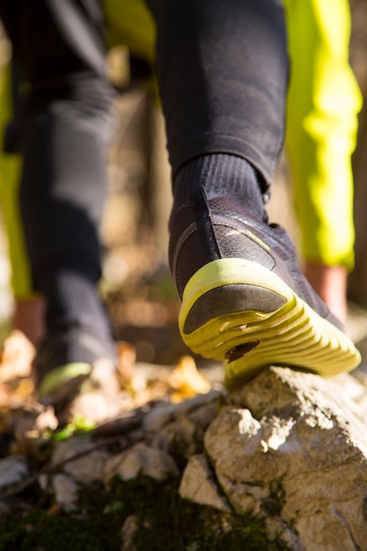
Operator: which of the dry brown leaf at (187,380) and the black hiking shoe at (249,295) does the camera see from farther away
Answer in a sentence.
Robot: The dry brown leaf is more distant.
Operator: For my lab report, what is the width of the black hiking shoe at (249,295) in centimetres? Tell me briefly.
Robot: 12.3 cm, roughly.
Operator: How far should the jaws open to grab the dry brown leaf at (187,380) in centimetres? Tell me briefly.
Robot: About 4.7 cm across.
